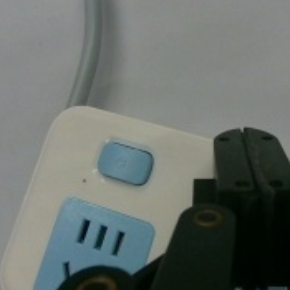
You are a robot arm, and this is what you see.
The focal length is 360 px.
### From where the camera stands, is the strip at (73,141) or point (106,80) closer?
strip at (73,141)

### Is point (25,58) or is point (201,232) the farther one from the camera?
point (25,58)

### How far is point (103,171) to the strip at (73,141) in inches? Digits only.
0.6

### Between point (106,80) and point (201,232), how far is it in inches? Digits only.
4.3

